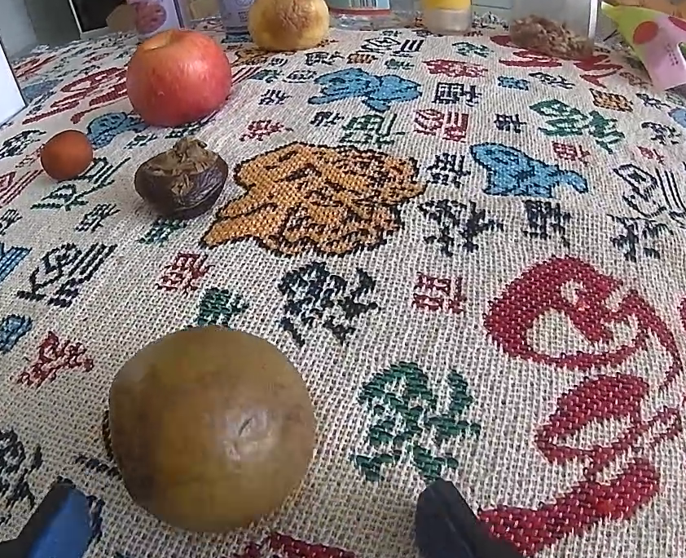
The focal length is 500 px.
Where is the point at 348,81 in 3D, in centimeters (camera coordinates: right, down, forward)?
(0.8, -13.7, 33.1)

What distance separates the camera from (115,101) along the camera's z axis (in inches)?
14.14

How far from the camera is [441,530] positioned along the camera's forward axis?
0.089 m

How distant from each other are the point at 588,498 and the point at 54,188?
0.301 m

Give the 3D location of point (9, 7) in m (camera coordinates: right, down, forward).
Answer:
(-2.736, -2.585, 3.266)

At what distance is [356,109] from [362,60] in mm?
100

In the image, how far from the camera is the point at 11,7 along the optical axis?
3290 millimetres

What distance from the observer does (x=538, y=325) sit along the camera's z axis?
0.163 meters

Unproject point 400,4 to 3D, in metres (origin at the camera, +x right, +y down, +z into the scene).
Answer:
(0.066, -0.266, 0.436)

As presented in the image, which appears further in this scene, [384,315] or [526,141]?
[526,141]

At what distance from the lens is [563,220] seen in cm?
19.5

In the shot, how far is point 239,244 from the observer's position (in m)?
0.201

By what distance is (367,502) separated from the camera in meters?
0.120

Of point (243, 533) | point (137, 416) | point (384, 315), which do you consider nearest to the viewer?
point (137, 416)

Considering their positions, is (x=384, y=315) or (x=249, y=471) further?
(x=384, y=315)

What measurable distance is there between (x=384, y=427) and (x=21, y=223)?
0.225 m

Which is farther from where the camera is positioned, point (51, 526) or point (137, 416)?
point (137, 416)

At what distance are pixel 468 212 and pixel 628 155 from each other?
13.6cm

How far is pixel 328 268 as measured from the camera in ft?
0.618

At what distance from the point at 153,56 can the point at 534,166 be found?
0.735 ft

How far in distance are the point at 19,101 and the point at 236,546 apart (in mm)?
468

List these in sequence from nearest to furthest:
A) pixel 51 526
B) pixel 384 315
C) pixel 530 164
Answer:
1. pixel 51 526
2. pixel 384 315
3. pixel 530 164

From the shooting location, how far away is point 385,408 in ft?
0.463
